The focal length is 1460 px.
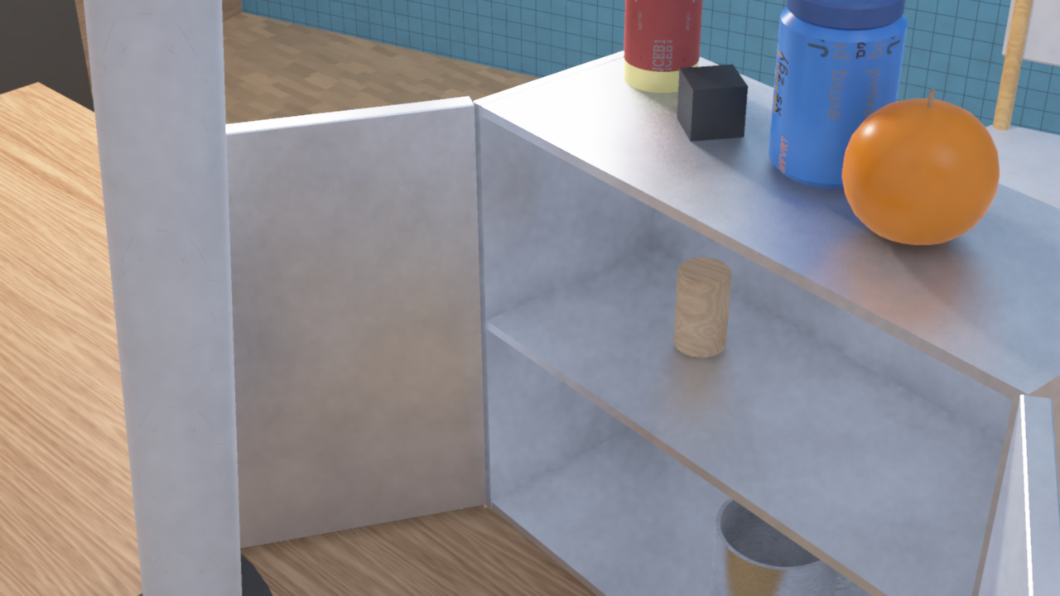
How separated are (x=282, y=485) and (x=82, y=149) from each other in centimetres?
76.3

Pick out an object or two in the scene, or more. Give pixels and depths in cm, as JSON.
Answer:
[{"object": "block", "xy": [711, 103], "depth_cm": 89.6}]

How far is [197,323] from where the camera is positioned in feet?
2.270

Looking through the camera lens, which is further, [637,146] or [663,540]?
[663,540]

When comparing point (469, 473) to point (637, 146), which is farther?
point (469, 473)

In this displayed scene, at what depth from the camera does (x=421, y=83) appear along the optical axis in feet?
12.517

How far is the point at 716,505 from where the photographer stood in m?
1.129

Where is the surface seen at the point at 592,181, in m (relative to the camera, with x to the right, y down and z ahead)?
(0.045, -0.084, 1.057)

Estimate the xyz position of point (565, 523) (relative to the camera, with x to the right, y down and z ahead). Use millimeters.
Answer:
(27, 172, 1113)

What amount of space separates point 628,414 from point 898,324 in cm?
25.7

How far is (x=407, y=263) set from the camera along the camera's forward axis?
100.7cm

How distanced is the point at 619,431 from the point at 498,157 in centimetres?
31.5

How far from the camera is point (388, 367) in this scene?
1.048 meters

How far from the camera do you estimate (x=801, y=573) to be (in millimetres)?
952

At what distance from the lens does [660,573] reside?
1.065 meters

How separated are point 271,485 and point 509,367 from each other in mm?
197

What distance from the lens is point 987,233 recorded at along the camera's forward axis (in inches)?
31.81
